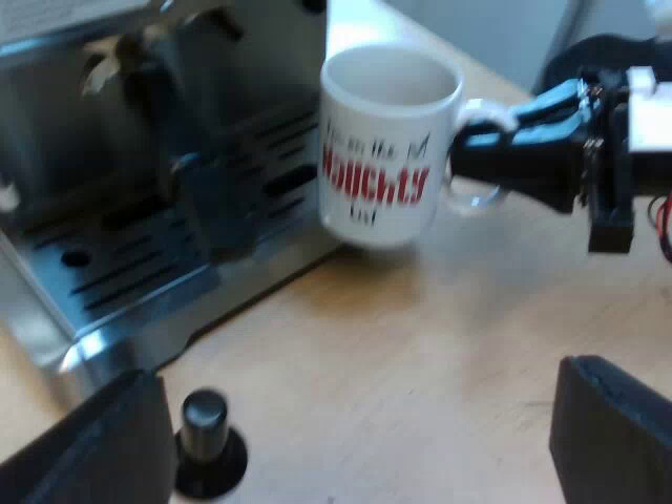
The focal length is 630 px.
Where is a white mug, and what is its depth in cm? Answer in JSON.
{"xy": [393, 112], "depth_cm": 36.6}
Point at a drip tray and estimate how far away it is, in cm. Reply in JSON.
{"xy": [110, 291], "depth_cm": 39.9}
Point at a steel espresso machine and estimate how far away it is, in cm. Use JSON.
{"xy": [160, 118], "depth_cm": 29.0}
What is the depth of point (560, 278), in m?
0.542
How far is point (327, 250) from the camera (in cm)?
49.3
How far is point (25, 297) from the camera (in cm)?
39.1
